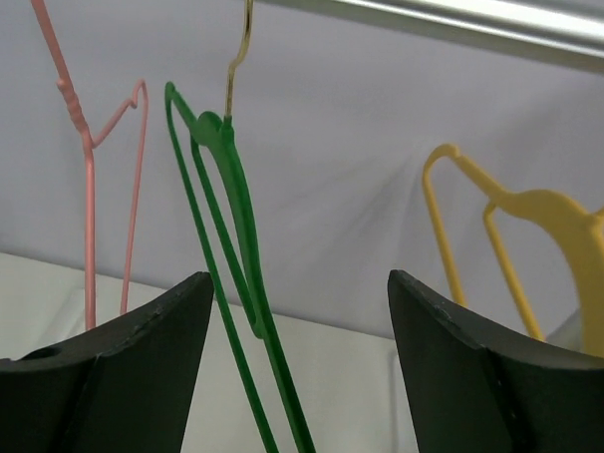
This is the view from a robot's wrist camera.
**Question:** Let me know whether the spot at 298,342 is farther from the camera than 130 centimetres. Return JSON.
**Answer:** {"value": false}

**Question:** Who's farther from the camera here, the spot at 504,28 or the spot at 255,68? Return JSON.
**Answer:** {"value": "spot at 255,68"}

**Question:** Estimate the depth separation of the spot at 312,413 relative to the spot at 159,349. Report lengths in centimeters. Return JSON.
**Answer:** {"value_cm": 45.6}

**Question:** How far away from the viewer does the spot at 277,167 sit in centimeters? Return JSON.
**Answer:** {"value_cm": 48.3}

